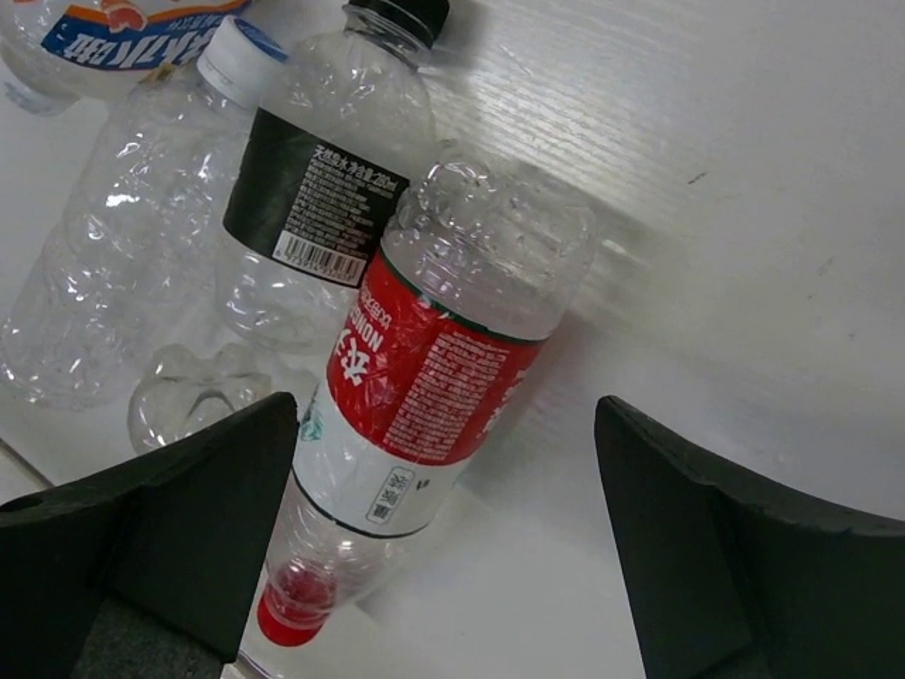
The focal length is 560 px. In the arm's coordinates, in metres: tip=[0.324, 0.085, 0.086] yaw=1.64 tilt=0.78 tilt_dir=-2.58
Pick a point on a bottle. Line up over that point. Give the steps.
Bottle: pixel (344, 133)
Going straight down, the gripper lands at: (472, 388)
Offset right in the image ~ -0.049 m
Offset up in the image ~ 0.077 m
Image right, in the arm's axes = (cos(yaw), sin(yaw)) = (cos(1.64), sin(1.64)) = (-0.069, 0.998)
Image up, in the arm's axes = (-sin(yaw), cos(yaw)) = (-0.998, -0.069)
Move = offset right * image right + offset up * image up = -0.049 * (-0.069, 0.998) + 0.077 * (-0.998, -0.069) = (-0.073, -0.054) m
Target = tip + move = (0.324, 0.085) + (-0.073, -0.054) = (0.251, 0.031) m
Distance to move = sqrt((-0.073)**2 + (-0.054)**2) = 0.091 m
Lined up already (within 0.02 m)? 0.091 >= 0.02, so no
